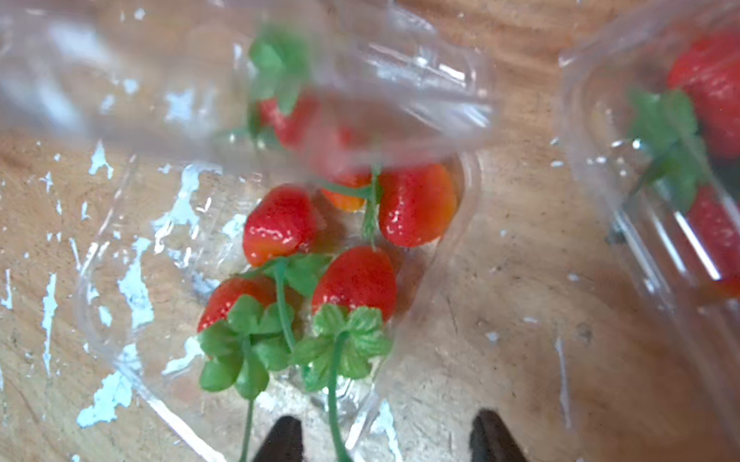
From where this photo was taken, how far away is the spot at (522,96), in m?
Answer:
0.138 m.
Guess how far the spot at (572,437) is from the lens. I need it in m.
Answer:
0.132 m.
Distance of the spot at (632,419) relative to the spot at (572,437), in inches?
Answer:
0.6 in.
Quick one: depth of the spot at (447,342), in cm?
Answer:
14.6 cm.
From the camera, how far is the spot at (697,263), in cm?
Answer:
12.0 cm.
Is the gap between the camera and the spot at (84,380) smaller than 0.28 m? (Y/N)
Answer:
Y.
